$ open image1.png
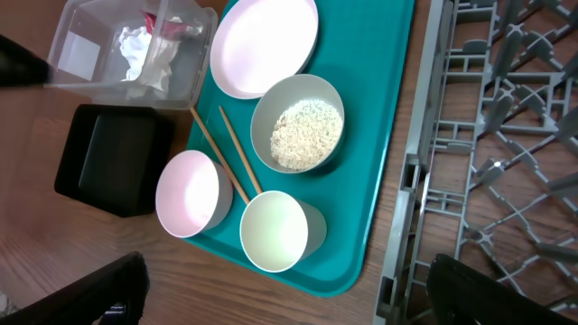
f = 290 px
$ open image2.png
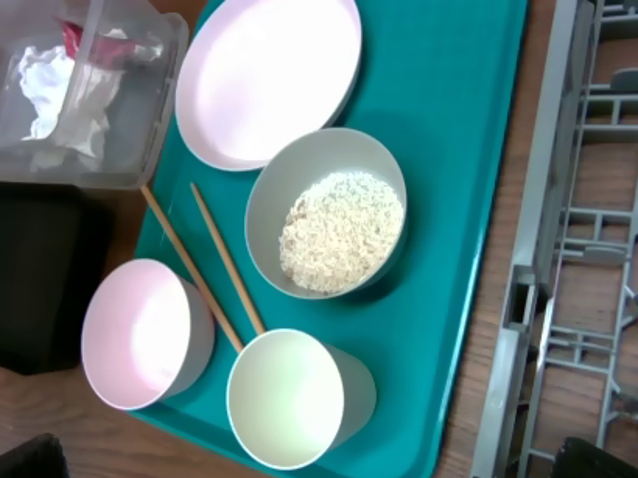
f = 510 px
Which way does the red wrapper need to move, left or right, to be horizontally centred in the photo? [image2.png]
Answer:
right
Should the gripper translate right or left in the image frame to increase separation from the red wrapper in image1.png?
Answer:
right
